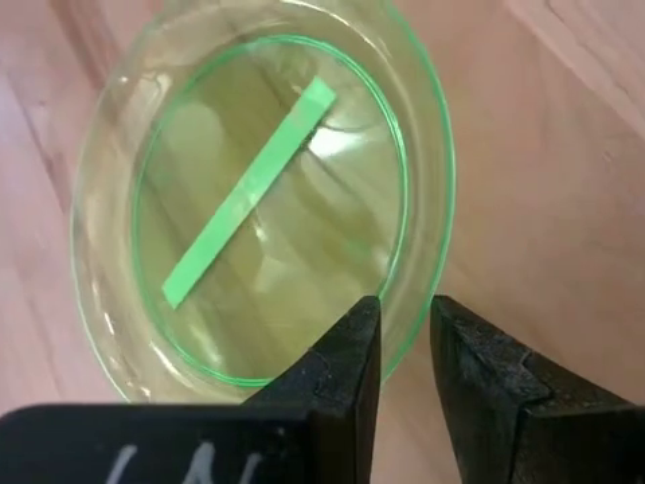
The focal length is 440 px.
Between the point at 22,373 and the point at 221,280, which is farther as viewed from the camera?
the point at 22,373

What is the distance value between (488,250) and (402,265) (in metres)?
0.02

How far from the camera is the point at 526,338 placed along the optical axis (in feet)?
0.34

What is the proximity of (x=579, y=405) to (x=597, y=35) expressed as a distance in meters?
0.09

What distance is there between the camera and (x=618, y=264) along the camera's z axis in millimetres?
94

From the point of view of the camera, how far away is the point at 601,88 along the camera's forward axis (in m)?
0.10

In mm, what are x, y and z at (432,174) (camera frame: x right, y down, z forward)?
(31, -19, 120)

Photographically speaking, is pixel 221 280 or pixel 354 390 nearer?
pixel 354 390

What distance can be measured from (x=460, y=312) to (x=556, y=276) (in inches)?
1.15

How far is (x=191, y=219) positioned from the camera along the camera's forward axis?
0.17m

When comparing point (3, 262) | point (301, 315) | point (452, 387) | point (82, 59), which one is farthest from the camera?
point (3, 262)

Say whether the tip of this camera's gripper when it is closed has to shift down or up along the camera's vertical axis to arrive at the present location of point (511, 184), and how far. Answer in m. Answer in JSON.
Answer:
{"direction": "up", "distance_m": 0.035}

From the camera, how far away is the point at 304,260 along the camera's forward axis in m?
0.14

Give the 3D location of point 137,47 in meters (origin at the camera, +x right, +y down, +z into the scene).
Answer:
(-0.079, -0.084, 0.197)

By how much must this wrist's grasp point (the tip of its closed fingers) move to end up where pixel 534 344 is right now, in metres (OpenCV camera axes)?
(0.030, 0.005, -0.005)

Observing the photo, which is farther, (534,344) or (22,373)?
(22,373)

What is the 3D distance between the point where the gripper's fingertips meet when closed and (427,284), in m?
0.01

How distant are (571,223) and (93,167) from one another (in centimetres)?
19.6

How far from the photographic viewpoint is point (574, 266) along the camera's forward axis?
9.9cm

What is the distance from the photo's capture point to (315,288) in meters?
0.14

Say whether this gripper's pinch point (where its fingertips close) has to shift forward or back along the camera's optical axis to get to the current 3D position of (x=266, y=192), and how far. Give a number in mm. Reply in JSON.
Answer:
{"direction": "forward", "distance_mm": 43}

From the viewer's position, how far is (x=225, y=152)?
163 millimetres

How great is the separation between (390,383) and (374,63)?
95mm

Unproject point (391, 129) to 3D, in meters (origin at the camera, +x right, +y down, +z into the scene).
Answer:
(0.021, -0.033, 0.128)

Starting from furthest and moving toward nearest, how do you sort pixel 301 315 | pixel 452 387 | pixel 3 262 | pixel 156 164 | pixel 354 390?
pixel 3 262 > pixel 156 164 > pixel 301 315 > pixel 452 387 > pixel 354 390

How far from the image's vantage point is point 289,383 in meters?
0.07

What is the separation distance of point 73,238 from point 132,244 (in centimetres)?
4.2
